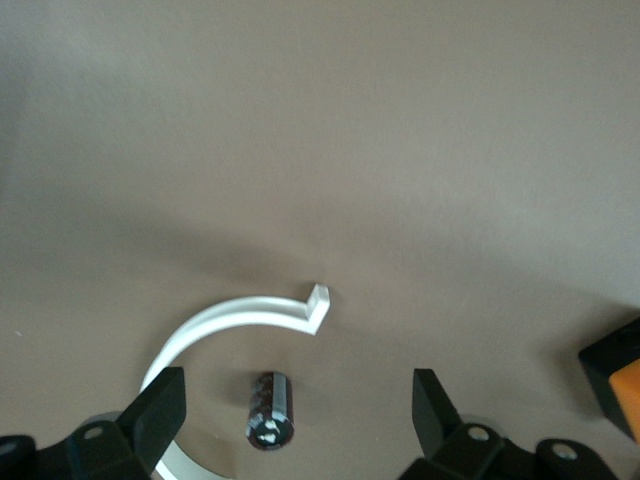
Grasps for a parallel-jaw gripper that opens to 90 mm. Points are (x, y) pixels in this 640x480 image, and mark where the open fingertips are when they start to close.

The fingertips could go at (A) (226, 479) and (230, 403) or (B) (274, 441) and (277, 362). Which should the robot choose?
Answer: B

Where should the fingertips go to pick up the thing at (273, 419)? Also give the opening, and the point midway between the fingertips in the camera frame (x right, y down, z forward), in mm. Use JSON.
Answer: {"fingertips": [[235, 401], [309, 404]], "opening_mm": 51, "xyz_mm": [-35, 109, 266]}

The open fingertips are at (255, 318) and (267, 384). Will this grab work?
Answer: No

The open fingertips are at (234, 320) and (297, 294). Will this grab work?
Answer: No

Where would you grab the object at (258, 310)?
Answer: [[229, 286], [242, 329]]

